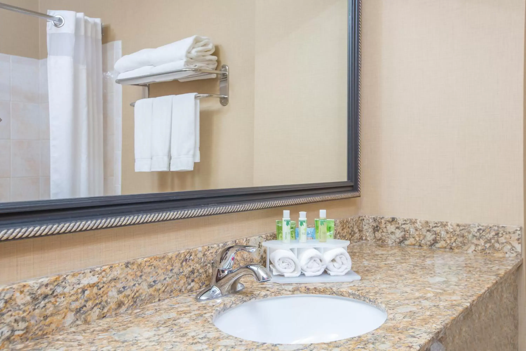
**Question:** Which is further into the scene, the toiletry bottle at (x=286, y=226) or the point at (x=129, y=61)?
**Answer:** toiletry bottle at (x=286, y=226)

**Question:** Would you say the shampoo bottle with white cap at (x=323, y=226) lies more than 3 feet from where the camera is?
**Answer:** Yes

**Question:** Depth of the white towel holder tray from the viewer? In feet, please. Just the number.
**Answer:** 6.3

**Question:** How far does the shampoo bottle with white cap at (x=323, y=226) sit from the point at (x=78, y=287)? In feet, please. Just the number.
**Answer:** 2.4

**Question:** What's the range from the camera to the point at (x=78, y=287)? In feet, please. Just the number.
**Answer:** 5.0

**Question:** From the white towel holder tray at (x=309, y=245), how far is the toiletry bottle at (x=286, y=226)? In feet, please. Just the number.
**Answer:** 0.3

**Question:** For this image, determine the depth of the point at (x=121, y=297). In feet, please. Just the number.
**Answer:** 5.3

